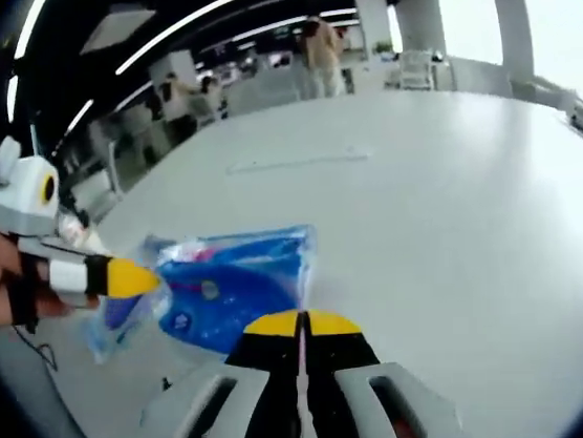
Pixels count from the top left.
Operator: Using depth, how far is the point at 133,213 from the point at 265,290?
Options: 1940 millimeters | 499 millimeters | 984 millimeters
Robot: 499 millimeters
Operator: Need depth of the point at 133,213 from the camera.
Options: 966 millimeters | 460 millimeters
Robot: 460 millimeters
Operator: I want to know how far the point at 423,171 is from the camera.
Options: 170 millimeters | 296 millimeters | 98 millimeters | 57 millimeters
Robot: 296 millimeters
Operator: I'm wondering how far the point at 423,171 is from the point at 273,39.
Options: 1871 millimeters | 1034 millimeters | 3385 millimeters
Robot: 3385 millimeters
